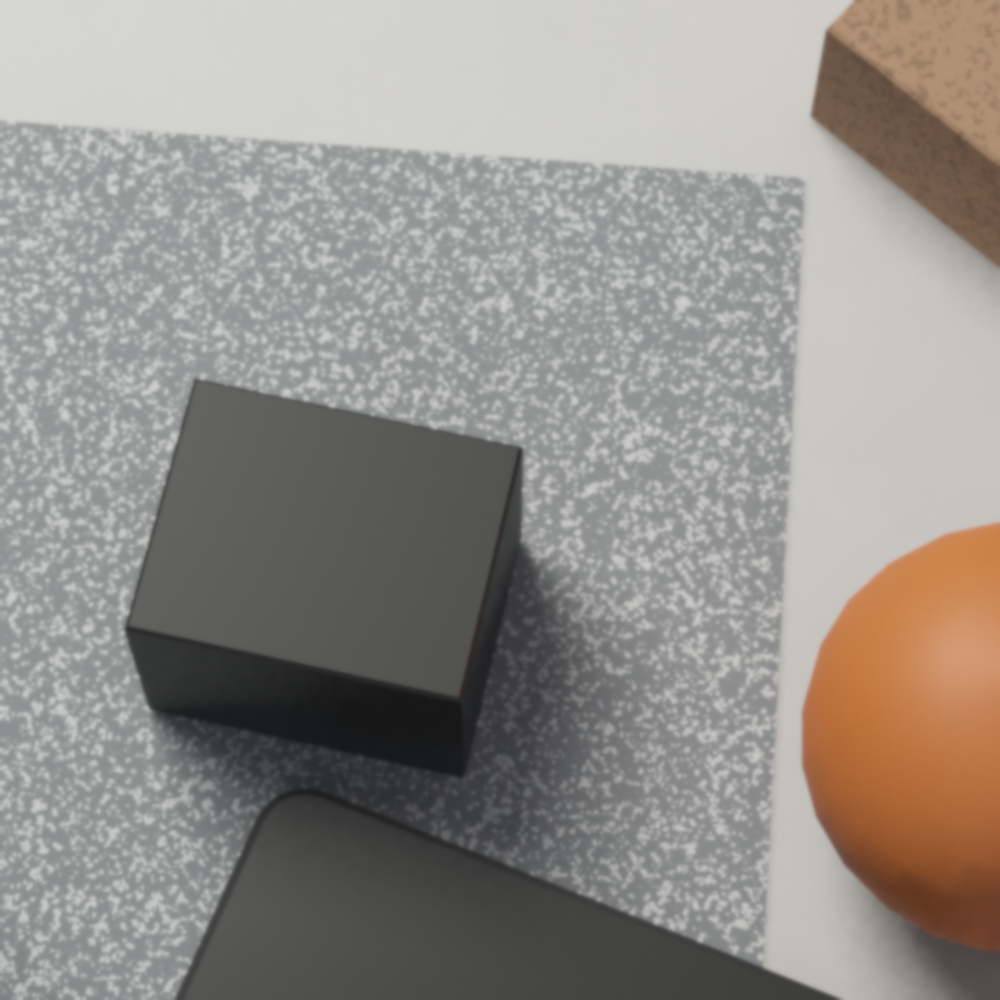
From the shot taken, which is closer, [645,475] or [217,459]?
[217,459]

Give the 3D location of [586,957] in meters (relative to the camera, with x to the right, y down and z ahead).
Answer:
(0.017, 0.090, 0.688)

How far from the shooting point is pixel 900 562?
0.668m

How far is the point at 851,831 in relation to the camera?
0.656 m

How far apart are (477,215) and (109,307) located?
8.1 cm

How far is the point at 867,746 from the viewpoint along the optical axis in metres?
0.647

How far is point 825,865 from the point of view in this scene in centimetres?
70.3

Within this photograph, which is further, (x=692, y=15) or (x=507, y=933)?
(x=692, y=15)

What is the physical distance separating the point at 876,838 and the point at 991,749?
30 mm

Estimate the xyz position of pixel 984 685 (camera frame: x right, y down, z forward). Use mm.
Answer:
(88, 34, 638)

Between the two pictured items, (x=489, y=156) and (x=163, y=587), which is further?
(x=489, y=156)

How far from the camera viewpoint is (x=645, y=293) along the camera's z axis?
747 millimetres

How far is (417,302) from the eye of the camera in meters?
0.747

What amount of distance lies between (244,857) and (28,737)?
5.3 cm

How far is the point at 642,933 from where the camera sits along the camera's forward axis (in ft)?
2.261

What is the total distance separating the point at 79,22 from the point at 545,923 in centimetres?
23.0

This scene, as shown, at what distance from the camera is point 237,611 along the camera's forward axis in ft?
2.187

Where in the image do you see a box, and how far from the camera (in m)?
(327, 577), 0.669 m
